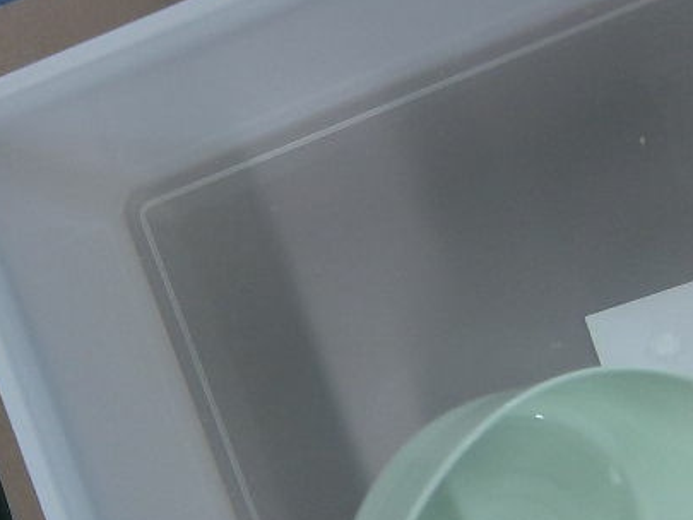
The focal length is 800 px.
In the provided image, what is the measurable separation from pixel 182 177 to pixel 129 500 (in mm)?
108

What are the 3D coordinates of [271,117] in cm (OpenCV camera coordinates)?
(-2.5, -4.7, 26.0)

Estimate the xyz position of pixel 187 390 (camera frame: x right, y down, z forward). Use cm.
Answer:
(-5.3, 4.3, 26.2)

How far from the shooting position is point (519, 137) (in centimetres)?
26.2

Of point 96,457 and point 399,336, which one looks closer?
point 96,457

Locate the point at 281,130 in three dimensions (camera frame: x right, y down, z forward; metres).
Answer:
(-0.022, -0.043, 0.262)

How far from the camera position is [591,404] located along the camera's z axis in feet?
0.729

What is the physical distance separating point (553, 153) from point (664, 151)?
1.37 inches

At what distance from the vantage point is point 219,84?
233 mm

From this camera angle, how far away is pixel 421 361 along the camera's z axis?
10.25 inches

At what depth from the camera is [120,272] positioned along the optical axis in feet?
0.844

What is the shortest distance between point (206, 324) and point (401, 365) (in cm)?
6.6

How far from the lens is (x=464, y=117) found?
262 millimetres

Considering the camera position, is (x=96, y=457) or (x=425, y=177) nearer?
(x=96, y=457)

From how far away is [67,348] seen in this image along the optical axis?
0.196m

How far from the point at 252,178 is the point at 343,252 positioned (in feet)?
0.128

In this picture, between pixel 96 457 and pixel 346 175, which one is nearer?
pixel 96 457

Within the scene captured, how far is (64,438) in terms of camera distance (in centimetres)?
17.0

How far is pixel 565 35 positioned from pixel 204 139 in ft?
0.401

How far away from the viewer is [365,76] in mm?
260

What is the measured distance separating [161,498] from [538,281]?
13.5 cm
